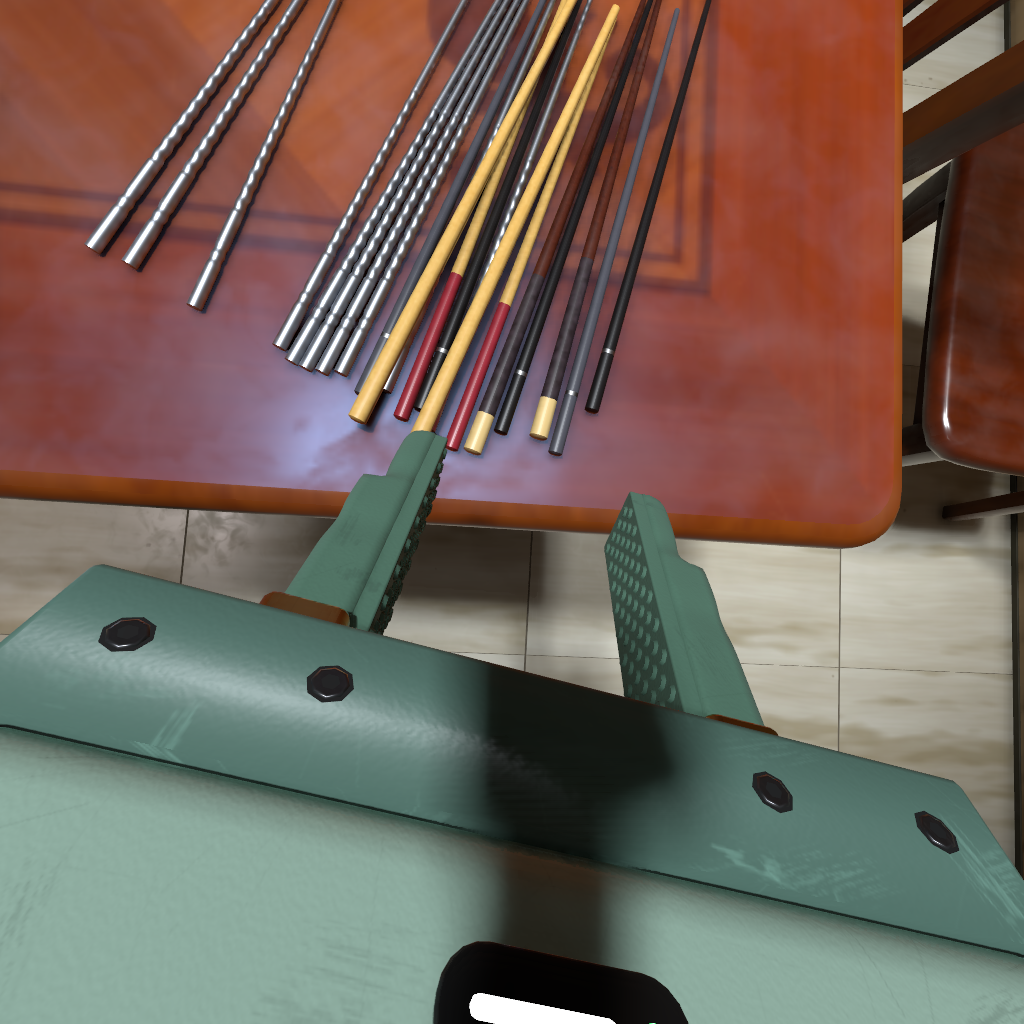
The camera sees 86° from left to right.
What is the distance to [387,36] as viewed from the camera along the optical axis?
251mm

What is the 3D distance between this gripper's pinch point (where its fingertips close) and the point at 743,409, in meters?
0.150

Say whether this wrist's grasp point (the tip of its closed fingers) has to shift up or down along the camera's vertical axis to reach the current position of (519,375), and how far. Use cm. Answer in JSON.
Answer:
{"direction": "up", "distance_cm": 5.4}

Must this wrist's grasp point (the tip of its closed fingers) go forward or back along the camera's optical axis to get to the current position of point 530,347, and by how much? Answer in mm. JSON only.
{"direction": "forward", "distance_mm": 88}

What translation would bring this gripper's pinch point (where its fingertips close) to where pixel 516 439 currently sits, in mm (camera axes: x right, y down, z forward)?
(-3, -27, 90)

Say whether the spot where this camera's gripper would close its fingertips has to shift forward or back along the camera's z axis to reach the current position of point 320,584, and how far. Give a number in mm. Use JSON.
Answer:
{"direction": "back", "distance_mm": 66}

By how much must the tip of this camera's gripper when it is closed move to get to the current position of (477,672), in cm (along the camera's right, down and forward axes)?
(-0.9, 2.4, -8.8)

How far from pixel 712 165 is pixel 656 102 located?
0.040 meters

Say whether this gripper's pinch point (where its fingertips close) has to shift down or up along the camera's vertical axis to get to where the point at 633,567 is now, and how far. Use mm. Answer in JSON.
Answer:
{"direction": "down", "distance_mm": 18}

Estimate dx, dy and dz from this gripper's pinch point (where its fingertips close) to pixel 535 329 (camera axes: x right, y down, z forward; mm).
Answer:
(5, -75, 89)

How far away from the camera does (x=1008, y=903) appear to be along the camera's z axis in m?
0.059

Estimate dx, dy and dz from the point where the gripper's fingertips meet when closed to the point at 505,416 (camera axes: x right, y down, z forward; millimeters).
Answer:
(-8, -36, 84)

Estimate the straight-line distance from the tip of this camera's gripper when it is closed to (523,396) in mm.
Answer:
103

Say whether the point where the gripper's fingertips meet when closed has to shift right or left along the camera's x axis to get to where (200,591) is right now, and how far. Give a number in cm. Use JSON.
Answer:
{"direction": "left", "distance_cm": 4.1}

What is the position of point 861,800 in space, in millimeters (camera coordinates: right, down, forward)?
(41, 34, 65)

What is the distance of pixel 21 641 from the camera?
0.171 feet

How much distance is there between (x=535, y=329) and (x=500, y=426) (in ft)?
0.152

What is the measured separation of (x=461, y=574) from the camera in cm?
98.9

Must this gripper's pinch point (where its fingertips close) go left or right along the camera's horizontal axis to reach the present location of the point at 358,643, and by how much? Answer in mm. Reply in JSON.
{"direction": "left", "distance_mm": 23}
